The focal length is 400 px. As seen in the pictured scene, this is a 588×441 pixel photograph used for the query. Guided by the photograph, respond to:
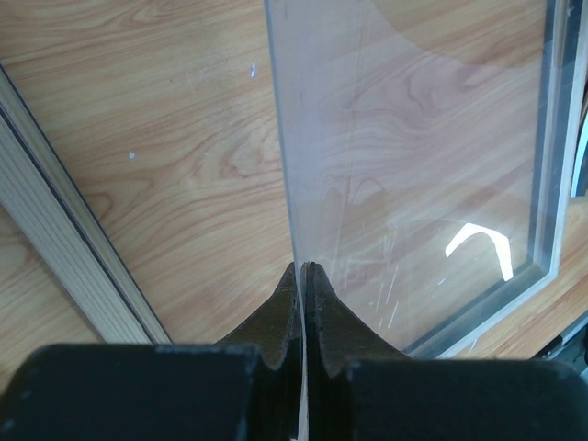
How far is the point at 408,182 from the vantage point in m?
0.252

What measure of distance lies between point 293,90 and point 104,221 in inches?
4.16

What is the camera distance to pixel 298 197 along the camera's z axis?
218 millimetres

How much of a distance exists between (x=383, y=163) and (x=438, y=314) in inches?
6.24

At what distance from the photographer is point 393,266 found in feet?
0.905

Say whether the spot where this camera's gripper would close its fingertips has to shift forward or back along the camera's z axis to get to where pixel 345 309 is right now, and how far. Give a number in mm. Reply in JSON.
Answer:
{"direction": "back", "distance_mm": 52}

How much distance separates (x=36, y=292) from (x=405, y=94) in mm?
209

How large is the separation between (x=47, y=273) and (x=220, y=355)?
16.9 cm

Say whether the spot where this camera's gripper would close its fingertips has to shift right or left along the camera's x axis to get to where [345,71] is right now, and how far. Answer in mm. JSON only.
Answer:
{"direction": "right", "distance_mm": 22}

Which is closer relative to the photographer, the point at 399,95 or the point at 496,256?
the point at 399,95

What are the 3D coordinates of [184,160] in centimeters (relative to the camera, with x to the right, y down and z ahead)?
(-4.9, -2.7, 18.0)

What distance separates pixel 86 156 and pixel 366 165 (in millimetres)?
143

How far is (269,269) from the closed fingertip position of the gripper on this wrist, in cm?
7.9

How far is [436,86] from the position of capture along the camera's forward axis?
23.4 cm

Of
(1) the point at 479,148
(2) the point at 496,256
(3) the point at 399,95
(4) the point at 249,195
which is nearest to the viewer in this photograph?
(4) the point at 249,195

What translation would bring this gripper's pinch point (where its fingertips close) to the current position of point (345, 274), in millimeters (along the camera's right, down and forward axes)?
(29, 16, 107)

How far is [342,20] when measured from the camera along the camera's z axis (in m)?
0.191

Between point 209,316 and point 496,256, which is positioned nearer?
point 209,316

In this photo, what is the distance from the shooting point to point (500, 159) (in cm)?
28.8

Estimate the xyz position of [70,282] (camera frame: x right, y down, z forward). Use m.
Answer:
(-0.098, 0.027, 0.176)

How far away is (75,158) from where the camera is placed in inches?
6.29

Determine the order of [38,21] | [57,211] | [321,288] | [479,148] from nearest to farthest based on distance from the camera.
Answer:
[321,288]
[38,21]
[57,211]
[479,148]

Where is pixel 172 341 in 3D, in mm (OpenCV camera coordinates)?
(-65, 64, 213)

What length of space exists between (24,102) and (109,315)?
9.9cm

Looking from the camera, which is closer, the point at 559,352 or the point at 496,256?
the point at 496,256

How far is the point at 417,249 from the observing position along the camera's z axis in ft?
0.923

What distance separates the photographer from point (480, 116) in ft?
0.853
